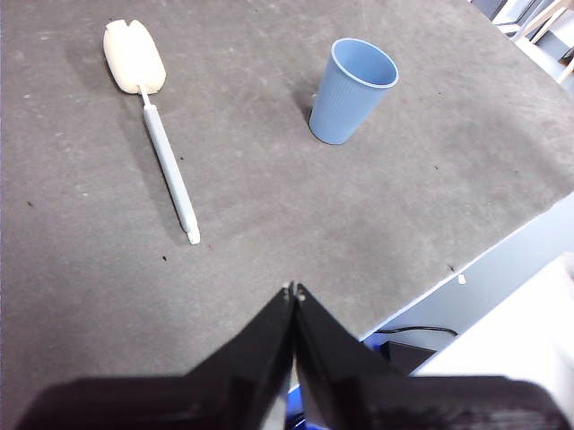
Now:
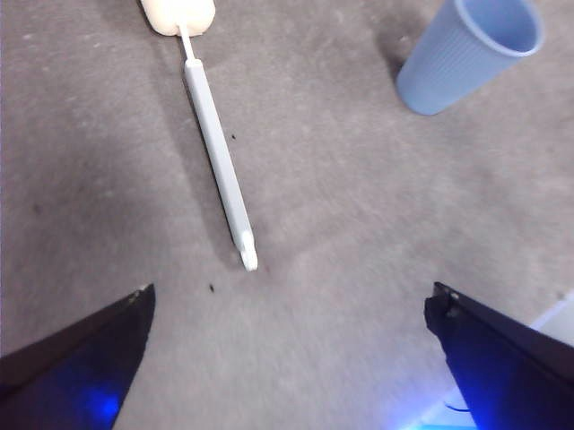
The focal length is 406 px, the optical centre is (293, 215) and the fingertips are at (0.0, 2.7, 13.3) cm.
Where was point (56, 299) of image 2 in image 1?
[43, 263]
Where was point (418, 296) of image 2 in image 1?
[331, 265]
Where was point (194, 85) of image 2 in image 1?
[150, 121]
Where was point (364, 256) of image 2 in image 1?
[287, 238]
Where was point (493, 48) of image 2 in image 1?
[365, 84]
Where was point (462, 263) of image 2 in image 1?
[367, 244]
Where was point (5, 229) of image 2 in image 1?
[7, 217]
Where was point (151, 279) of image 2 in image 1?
[116, 251]
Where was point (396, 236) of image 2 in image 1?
[313, 224]
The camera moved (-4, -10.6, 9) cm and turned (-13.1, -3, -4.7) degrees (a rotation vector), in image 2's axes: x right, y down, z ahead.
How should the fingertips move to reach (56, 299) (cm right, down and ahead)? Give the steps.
In image 1: (43, 263)
Lens distortion: small
Corrected for the turn = (43, 263) rotated by (13.1, 3, 4.7) degrees = (71, 150)
Parallax in y = 150 − 299 = -149 px
Pixels from centre = 150 − 215 = -65 px
Depth = (focal length × move down − pixels from centre × move ahead) ÷ parallax = (406 × (-10.6) − (-65) × 9) ÷ (-149) = (-4303.6 − (-585)) ÷ (-149) = -3718.6 ÷ (-149) = 25.0 cm
Right of the camera = (x − centre x) × depth ÷ focal length = (56 − 293) × 25.0 ÷ 406 = -14.6 cm
Down from the camera = (y − centre y) × depth ÷ focal length = (299 − 215) × 25.0 ÷ 406 = 5.2 cm
From the fingertips = (right, down, depth) − fingertips = (-14.6, 5.2, 25.0) − (0.0, 2.7, 13.3) = (-14.6, 2.5, 11.7) cm
Between the fingers? no
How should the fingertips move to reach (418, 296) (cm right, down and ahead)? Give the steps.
In image 1: (331, 265)
Lens distortion: small
Corrected for the turn = (331, 265) rotated by (13.1, 3, 4.7) degrees = (352, 176)
Parallax in y = 176 − 296 = -120 px
Pixels from centre = 176 − 215 = -39 px
Depth = (focal length × move down − pixels from centre × move ahead) ÷ parallax = (406 × (-10.6) − (-39) × 9) ÷ (-120) = (-4303.6 − (-351)) ÷ (-120) = -3952.6 ÷ (-120) = 32.9 cm
Right of the camera = (x − centre x) × depth ÷ focal length = (418 − 293) × 32.9 ÷ 406 = 10.1 cm
Down from the camera = (y − centre y) × depth ÷ focal length = (296 − 215) × 32.9 ÷ 406 = 6.6 cm
From the fingertips = (right, down, depth) − fingertips = (10.1, 6.6, 32.9) − (0.0, 2.7, 13.3) = (10.1, 3.9, 19.6) cm
Between the fingers? no
